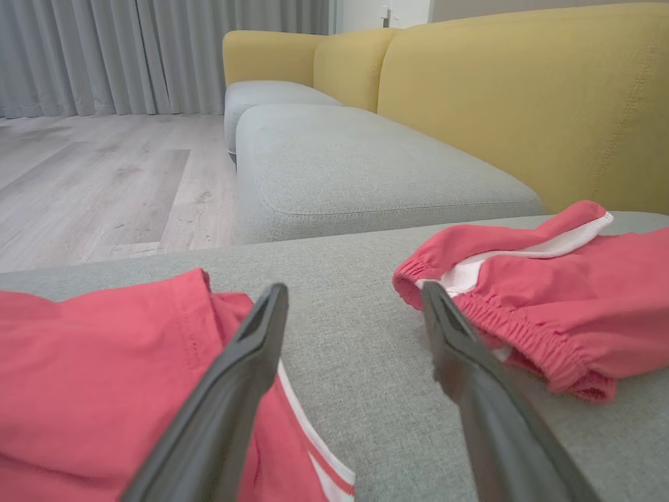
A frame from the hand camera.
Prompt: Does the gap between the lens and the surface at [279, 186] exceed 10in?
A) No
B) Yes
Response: B

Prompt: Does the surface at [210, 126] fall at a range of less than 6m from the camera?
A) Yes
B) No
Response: A

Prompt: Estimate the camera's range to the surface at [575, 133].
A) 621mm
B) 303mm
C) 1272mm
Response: A

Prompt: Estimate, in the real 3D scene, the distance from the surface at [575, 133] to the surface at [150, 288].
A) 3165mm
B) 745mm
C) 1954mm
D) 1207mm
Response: B

